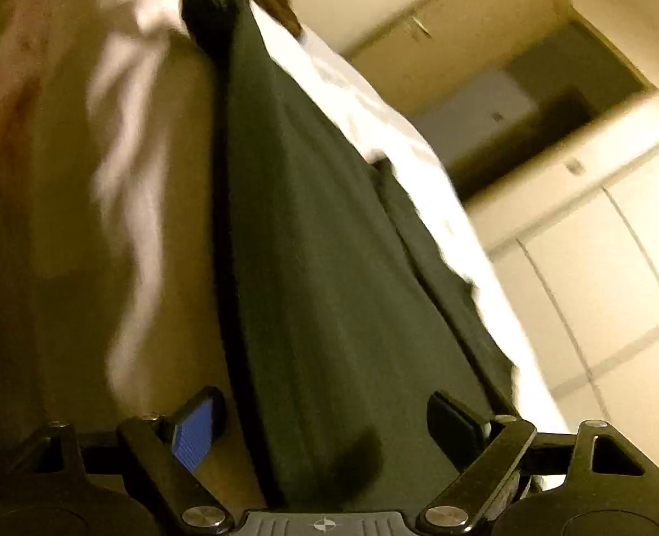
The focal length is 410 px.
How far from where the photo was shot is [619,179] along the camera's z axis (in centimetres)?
196.6

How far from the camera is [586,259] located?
2.01m

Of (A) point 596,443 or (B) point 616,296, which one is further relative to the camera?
(B) point 616,296

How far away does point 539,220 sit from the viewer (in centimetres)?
218.2

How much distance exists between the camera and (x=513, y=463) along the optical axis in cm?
7.0

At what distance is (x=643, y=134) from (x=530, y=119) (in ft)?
3.41

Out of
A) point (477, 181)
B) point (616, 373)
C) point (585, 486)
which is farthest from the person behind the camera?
point (477, 181)

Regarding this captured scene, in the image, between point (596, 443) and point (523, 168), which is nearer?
point (596, 443)

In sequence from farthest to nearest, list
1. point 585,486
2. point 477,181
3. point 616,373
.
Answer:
point 477,181
point 616,373
point 585,486

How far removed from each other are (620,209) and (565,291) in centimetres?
61.1

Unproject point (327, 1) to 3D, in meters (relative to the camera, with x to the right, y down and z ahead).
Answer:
(0.002, -1.305, 1.711)

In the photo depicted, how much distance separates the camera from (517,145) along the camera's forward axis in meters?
2.87

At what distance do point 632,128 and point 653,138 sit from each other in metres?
0.15

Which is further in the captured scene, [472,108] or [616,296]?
[472,108]

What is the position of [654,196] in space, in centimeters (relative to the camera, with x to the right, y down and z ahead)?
(190.7, -46.1, 183.9)

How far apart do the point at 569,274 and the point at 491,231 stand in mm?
532

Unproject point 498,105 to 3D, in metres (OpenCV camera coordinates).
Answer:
(1.365, -1.329, 2.956)

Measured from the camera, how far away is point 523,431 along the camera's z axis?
8.3cm

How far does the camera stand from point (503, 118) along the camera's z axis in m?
2.94

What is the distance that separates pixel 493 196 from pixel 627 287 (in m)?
0.97

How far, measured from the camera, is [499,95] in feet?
9.68

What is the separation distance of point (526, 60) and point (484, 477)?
3.50m

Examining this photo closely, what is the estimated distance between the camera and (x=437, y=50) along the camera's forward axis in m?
2.14
